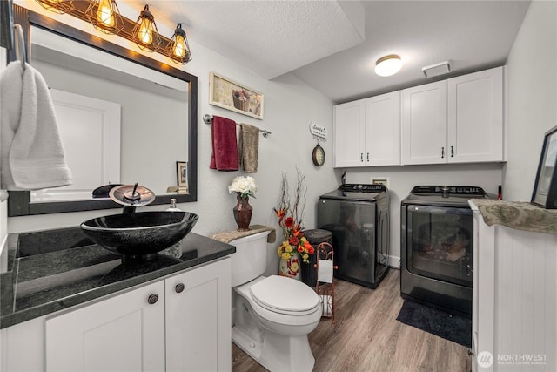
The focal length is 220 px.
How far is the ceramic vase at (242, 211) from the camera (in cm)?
173.6
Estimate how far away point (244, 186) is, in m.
1.718
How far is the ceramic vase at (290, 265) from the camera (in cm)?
213.1
